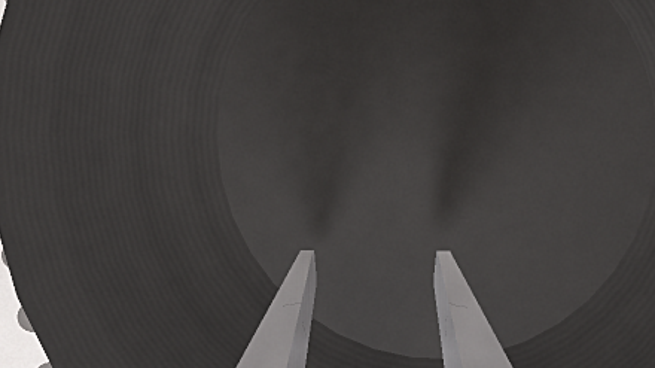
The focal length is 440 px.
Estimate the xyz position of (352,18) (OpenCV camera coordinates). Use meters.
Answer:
(0.008, -0.051, 0.136)

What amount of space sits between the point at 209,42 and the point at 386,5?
0.055 m

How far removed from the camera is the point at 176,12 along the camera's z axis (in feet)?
0.433

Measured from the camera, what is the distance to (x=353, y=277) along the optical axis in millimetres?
136

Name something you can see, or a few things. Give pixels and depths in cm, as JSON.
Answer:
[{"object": "plate", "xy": [414, 124], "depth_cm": 13.5}]

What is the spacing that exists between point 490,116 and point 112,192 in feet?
0.367

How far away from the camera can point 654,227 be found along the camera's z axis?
0.131 metres

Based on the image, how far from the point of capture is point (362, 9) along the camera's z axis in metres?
0.136

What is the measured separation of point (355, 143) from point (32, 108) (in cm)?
8.5

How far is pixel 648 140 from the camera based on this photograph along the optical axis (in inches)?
5.20

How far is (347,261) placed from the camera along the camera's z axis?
0.136 metres

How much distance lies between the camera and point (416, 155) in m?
0.135

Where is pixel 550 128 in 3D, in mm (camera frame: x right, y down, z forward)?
(70, -17, 133)

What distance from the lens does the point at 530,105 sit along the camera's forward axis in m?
0.134
